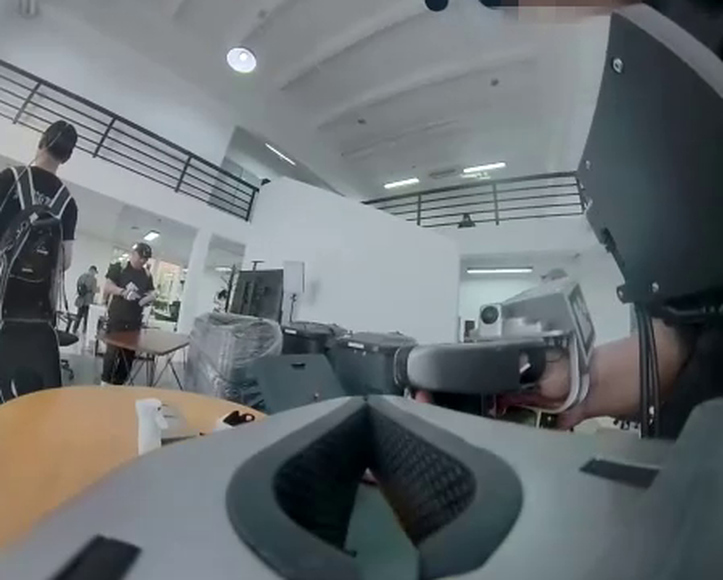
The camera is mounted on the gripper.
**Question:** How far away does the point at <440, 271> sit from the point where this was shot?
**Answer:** It's about 3.24 m away.

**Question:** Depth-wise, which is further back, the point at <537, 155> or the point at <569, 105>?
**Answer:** The point at <537, 155> is the farther one.

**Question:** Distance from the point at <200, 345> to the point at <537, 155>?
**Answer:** My estimate is 9.85 m.

